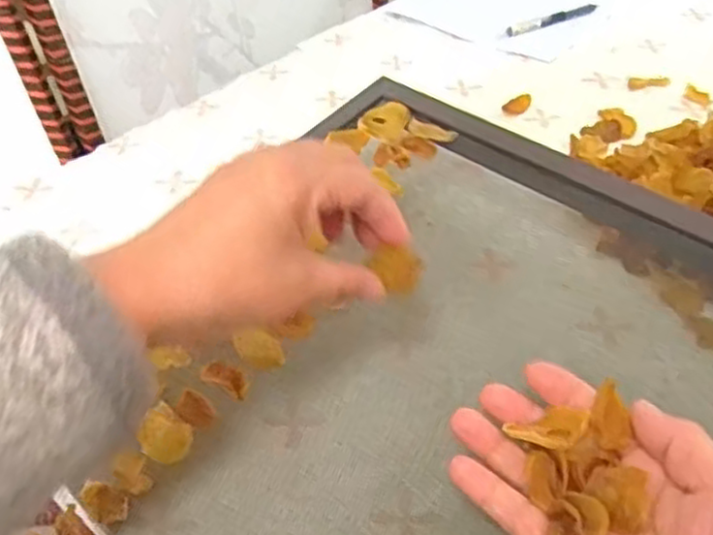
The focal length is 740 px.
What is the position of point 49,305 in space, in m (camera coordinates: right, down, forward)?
(-0.107, 0.013, 0.267)

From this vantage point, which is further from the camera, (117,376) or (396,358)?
(396,358)

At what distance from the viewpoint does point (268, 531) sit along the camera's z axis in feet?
1.18

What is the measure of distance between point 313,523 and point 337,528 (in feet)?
0.04

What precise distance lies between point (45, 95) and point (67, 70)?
0.03 m

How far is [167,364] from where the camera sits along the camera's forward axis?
1.368ft

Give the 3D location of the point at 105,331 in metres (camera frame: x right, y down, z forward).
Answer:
(-0.089, 0.023, 0.270)

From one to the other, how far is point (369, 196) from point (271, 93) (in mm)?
413

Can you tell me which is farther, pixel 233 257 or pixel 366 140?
pixel 366 140

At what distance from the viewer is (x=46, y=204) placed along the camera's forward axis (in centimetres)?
63.1

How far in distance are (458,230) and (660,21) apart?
1.223 ft

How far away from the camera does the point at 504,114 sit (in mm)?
620

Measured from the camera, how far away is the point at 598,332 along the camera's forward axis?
0.43 meters

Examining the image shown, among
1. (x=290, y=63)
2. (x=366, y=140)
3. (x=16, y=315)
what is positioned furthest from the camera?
(x=290, y=63)

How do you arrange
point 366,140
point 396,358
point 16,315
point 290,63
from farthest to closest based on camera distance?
point 290,63, point 366,140, point 396,358, point 16,315

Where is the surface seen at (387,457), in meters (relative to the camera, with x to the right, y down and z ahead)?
(0.016, 0.098, 0.383)

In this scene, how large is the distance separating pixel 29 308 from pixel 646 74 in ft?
1.83

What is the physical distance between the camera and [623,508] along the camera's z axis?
29.2cm

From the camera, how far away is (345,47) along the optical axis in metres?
0.76

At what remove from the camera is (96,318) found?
26.8cm

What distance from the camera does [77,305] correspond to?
0.27 metres

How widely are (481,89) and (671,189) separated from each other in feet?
0.74

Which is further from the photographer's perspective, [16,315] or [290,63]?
[290,63]
